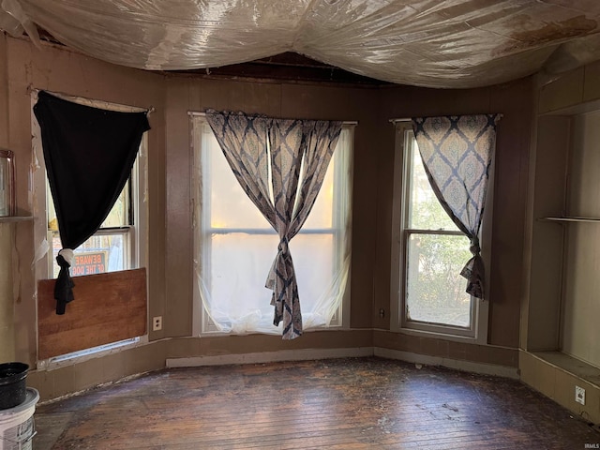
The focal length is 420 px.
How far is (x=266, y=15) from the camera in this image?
2.18 meters

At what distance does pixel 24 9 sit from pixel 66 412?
2473 millimetres

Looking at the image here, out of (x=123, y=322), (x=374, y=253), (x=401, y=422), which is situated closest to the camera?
(x=401, y=422)

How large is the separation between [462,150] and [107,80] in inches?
113

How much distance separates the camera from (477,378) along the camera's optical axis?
3.54 metres

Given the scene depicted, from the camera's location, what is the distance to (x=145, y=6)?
6.81 ft

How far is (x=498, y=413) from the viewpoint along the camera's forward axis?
295 cm

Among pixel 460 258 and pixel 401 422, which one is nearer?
pixel 401 422

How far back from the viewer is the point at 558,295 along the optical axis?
3.44 meters

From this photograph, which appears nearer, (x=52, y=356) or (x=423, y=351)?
(x=52, y=356)

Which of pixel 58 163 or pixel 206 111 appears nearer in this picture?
pixel 58 163

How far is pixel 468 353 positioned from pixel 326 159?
6.85 ft

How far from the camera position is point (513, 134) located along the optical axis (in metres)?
3.49

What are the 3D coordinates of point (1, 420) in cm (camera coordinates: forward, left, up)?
(213, 150, -98)

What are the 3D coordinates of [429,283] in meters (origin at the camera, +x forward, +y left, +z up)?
(3.80, -1.16, -0.52)

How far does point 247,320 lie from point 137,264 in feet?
3.38

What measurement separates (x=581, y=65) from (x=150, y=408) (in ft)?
12.4

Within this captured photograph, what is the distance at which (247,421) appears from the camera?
2.80 m

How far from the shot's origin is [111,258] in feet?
10.9

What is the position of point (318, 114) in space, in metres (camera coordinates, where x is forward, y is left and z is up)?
(3.83, -0.16, 0.99)

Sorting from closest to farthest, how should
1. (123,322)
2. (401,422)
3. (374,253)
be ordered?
(401,422), (123,322), (374,253)

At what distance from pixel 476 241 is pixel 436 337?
935mm

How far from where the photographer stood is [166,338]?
365 cm
